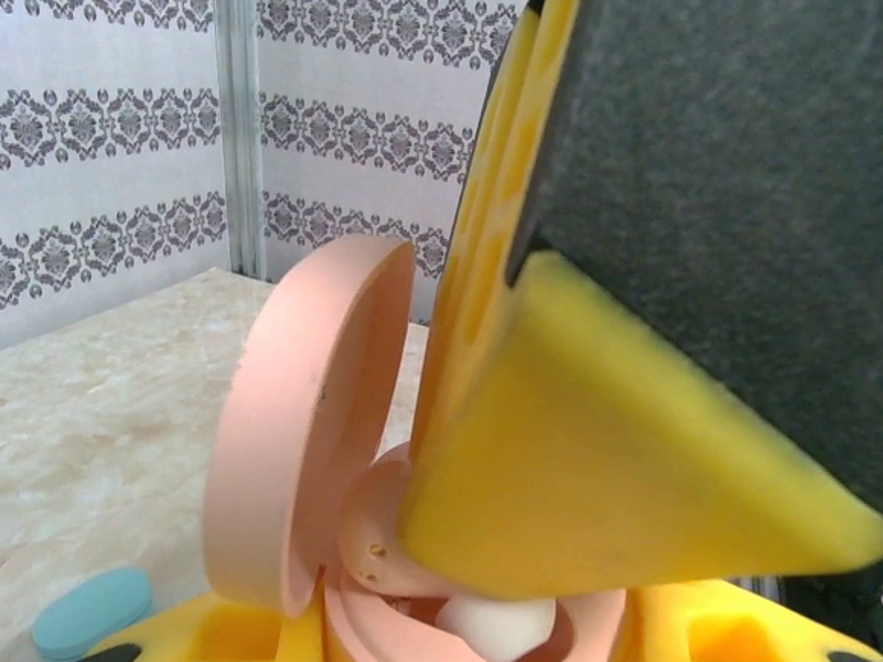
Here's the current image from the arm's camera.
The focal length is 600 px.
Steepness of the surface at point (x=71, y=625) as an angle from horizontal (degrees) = 1 degree
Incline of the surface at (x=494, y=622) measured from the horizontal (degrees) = 52 degrees
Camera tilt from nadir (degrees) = 65 degrees
